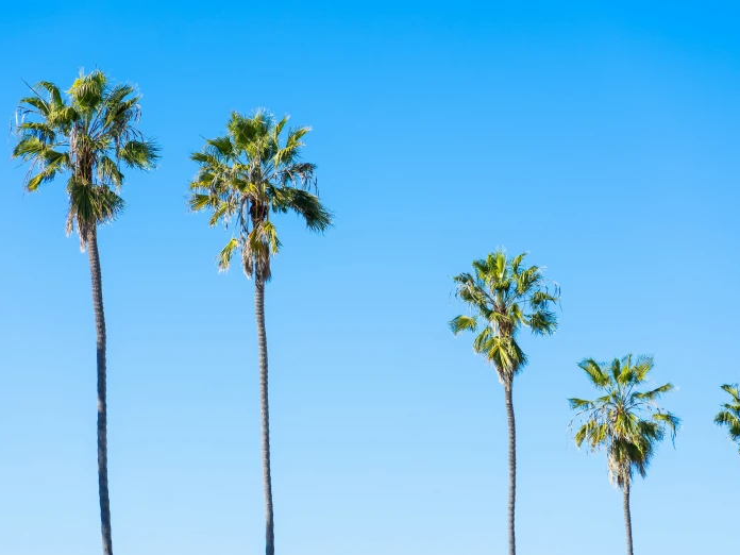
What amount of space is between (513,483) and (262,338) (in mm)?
13120

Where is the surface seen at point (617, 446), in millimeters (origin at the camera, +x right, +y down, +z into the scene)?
(11088, 7559, 55752)

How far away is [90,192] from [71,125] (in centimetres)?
235

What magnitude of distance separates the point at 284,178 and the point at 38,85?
28.6 ft

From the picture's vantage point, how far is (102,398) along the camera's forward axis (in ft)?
126

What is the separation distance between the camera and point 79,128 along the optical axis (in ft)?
131

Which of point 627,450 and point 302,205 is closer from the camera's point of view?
point 302,205

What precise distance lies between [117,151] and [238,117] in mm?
4798

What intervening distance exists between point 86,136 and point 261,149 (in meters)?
6.12

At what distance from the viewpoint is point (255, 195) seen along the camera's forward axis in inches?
1681

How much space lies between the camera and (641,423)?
55839 millimetres

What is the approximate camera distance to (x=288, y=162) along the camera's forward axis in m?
43.3

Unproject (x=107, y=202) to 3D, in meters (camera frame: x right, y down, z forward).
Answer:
(-8.36, -2.39, 39.73)

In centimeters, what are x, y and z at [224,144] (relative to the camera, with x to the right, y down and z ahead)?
(-506, -465, 4340)

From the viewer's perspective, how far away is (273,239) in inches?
1663

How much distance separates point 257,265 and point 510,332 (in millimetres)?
12692

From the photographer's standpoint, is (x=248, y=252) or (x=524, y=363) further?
(x=524, y=363)

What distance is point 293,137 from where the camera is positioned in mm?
43234

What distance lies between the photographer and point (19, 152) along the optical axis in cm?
4000

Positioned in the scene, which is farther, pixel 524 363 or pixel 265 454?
pixel 524 363

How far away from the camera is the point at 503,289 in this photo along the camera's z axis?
50970 mm
